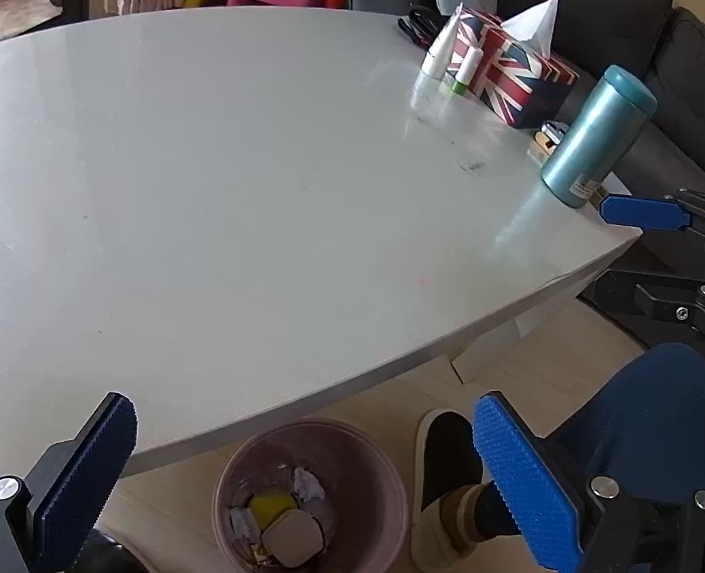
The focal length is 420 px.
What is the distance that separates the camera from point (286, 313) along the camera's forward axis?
0.779ft

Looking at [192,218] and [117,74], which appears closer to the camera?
[192,218]

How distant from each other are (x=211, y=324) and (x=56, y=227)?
0.417 feet

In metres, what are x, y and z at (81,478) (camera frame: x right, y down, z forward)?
(-0.059, 0.043, 0.071)

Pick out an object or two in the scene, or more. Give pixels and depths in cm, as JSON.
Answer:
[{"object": "pinkish waste bin", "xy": [358, 477], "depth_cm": 50.8}, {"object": "Union Jack tissue box", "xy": [511, 69], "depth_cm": 44.4}, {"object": "teal flask", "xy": [596, 137], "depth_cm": 34.9}, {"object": "grey table", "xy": [165, 198], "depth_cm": 25.7}]

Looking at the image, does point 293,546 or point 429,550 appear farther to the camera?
point 429,550

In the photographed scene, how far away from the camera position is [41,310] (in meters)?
0.187

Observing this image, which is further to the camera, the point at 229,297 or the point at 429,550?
the point at 429,550

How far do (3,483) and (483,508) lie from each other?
0.539 meters

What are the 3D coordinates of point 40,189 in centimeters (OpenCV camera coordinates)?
(-21.8, -7.0, 22.9)

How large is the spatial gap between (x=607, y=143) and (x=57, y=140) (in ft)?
1.644

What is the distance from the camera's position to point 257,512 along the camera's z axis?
0.525 meters

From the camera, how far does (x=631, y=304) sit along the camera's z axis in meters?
0.140

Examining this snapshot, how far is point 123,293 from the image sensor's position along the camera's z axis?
21.0cm

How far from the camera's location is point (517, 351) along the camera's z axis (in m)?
0.878

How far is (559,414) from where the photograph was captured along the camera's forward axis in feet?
2.692

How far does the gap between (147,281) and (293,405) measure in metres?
0.109

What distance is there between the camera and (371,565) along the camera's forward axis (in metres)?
0.389
